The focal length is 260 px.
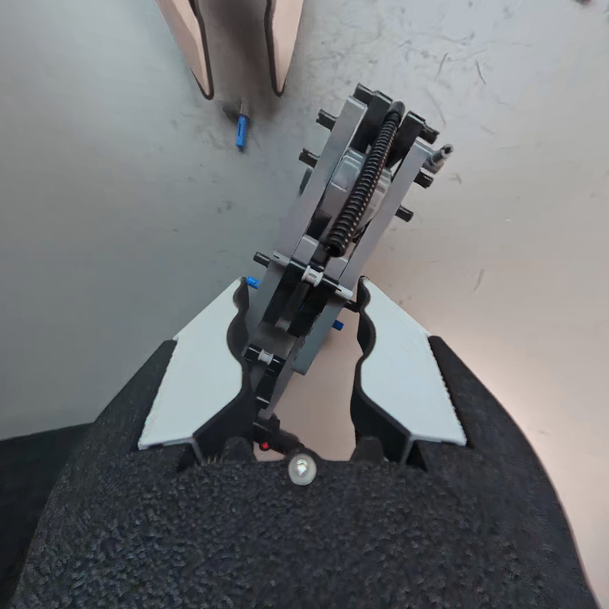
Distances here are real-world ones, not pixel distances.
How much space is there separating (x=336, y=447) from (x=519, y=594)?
0.498 feet

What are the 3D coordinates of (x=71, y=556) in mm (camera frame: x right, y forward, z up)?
(-40, 44, -43)

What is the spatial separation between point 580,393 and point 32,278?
1.215ft

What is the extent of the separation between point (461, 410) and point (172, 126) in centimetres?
19.6

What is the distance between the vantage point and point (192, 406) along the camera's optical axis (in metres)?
0.07

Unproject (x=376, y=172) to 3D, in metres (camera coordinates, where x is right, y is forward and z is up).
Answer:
(0.029, 0.101, 0.052)

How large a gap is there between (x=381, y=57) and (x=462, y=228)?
113 millimetres

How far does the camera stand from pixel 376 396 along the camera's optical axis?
71 mm

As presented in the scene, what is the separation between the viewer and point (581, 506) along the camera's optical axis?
0.19 meters

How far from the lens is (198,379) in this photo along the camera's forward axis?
7.5 centimetres

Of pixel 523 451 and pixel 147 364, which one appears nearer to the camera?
pixel 523 451

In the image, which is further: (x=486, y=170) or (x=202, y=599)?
(x=486, y=170)

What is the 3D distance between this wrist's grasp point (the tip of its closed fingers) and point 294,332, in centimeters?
3.6

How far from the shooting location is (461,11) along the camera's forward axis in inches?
5.91

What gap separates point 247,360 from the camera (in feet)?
0.45

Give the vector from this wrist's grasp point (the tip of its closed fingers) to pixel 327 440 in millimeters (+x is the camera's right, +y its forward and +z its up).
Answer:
(16, 24, -109)

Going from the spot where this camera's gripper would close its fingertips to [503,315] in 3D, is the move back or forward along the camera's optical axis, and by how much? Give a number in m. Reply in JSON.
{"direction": "forward", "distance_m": 0.020}

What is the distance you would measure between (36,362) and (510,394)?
315 mm

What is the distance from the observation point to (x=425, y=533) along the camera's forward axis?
0.04 metres

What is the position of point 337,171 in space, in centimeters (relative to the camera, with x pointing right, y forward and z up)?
(1.4, 10.6, 5.5)

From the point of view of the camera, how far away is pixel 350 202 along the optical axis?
0.311ft

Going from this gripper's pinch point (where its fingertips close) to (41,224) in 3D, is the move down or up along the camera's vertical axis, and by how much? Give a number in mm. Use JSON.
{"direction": "up", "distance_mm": 33}

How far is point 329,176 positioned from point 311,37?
0.355ft

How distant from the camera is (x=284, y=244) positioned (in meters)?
0.11

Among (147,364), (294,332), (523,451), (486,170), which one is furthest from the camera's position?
(486,170)

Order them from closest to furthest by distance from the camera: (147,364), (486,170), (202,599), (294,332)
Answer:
(202,599) → (147,364) → (294,332) → (486,170)

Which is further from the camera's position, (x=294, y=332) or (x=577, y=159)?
(x=577, y=159)
